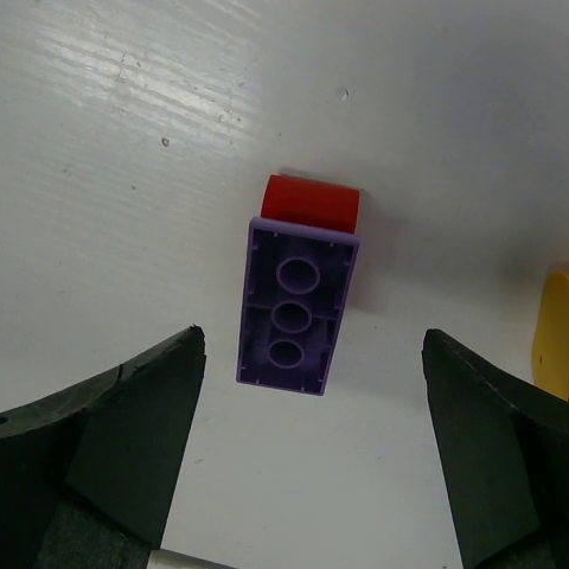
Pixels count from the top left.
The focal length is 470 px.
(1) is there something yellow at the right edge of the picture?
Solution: yes, part of a yellow object shows at the right edge.
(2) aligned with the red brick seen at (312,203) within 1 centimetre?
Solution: no
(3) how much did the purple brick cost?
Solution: i can't tell its price from a photo.
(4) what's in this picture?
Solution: a purple toy brick with its hollow underside showing sits against a red piece on a white surface, with dark gripper fingers on both sides and a bit of something yellow at the right edge.
